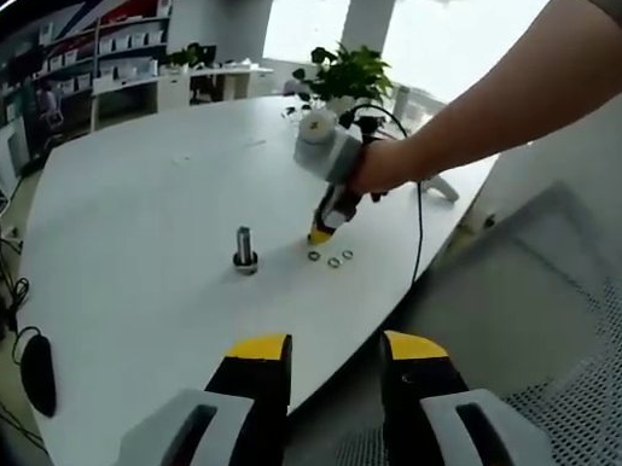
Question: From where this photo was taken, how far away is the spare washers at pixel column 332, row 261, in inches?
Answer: 15.5in.

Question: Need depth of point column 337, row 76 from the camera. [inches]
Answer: 35.7in.

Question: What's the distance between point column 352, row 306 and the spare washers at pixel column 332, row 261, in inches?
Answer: 3.3in.

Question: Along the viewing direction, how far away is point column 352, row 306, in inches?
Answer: 13.0in.

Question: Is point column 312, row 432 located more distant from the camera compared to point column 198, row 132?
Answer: Nope.

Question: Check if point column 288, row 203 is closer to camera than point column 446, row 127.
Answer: Nope.

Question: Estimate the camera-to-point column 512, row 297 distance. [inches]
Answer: 8.5in.

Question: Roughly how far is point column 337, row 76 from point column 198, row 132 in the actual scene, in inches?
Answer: 23.3in.

